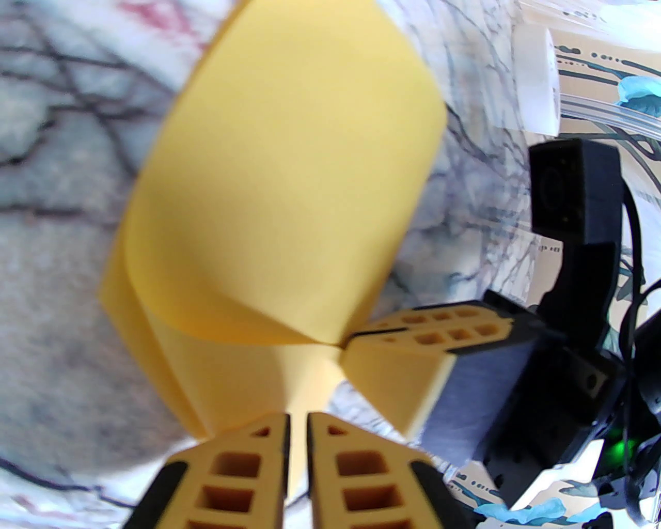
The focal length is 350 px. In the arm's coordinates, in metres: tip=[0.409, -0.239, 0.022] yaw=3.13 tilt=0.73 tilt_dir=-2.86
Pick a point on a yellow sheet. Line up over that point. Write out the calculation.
Yellow sheet: at (283, 177)
Going straight down, the gripper lands at: (257, 395)
Gap right in the picture ~ 0.007 m
Gap up in the picture ~ 0.064 m
Picture right, in the arm's axes = (cos(yaw), sin(yaw)) = (cos(3.13), sin(3.13)) = (-1.000, 0.012)
Picture up, in the arm's axes = (-sin(yaw), cos(yaw)) = (-0.012, -1.000)
Move = gap right * picture right + gap up * picture up = 0.007 * (-1.000, 0.012) + 0.064 * (-0.012, -1.000) = (-0.008, -0.064) m
Target = tip + move = (0.409, -0.239) + (-0.008, -0.064) = (0.401, -0.303) m
Distance to move = sqrt((-0.008)**2 + (-0.064)**2) = 0.064 m
Already lined up (within 0.02 m)? 0.064 >= 0.02, so no
